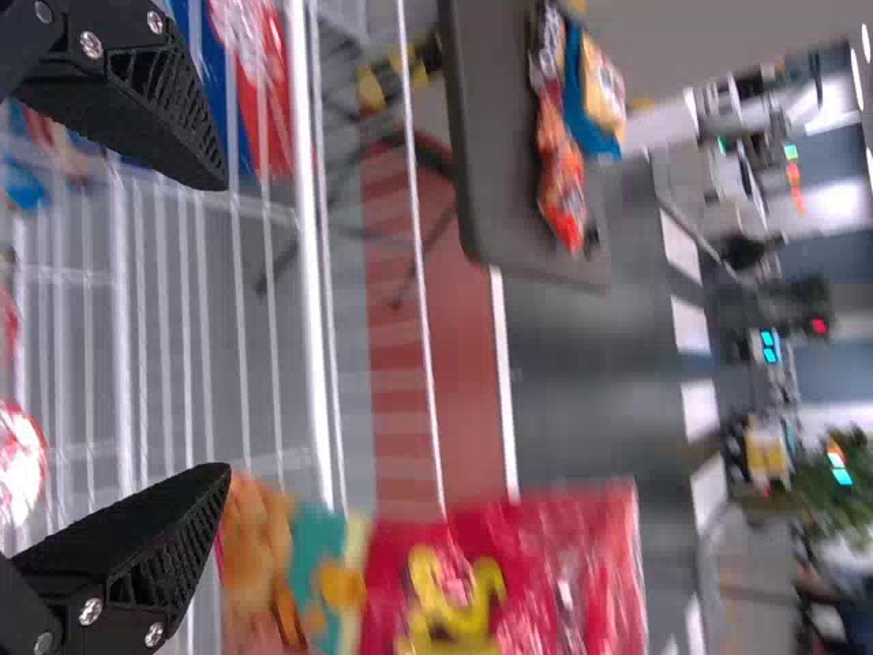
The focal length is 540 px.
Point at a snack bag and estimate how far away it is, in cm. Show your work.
Position in the image: (538, 573)
Opposite edges: (287, 569), (640, 569)
Size in pixels = 640 - 287 = 353 px
Actual size ≈ 16.3 cm
Depth = focal length * actual size / size in pixels = 540 * 16.3 / 353 = 24.9 cm
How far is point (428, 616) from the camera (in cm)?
23.2
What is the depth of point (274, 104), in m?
0.388
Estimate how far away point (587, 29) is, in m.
1.330
